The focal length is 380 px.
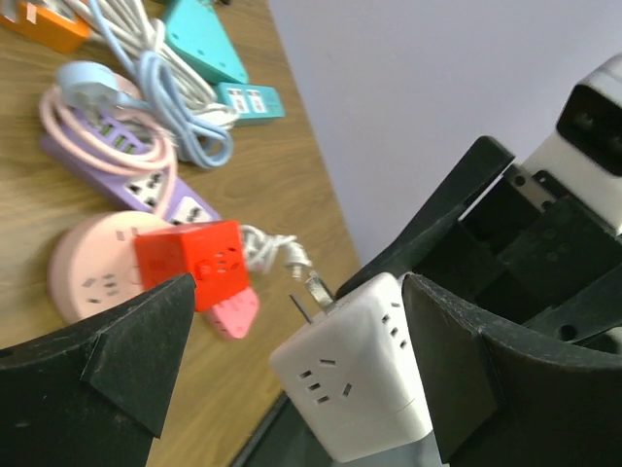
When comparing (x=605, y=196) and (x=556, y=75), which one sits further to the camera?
(x=556, y=75)

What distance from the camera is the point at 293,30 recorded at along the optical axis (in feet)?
2.551

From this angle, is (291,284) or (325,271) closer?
(291,284)

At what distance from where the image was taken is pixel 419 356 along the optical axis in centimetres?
13.1

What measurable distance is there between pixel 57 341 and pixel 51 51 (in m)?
0.341

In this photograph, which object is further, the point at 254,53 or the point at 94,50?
the point at 254,53

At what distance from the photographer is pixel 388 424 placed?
0.486 feet

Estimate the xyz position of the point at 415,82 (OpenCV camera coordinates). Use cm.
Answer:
(19.4, -29.9, 72.3)

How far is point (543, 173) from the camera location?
0.207 meters

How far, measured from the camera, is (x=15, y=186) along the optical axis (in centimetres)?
26.8

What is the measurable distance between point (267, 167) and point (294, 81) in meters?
0.287

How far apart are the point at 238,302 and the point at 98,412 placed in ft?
1.133

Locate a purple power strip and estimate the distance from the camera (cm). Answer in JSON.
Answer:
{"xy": [125, 179], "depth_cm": 31.5}

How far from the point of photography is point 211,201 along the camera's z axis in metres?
0.453

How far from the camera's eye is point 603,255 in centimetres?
18.5

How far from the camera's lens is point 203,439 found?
1.167ft

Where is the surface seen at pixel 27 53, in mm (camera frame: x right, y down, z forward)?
(-228, -148, 300)
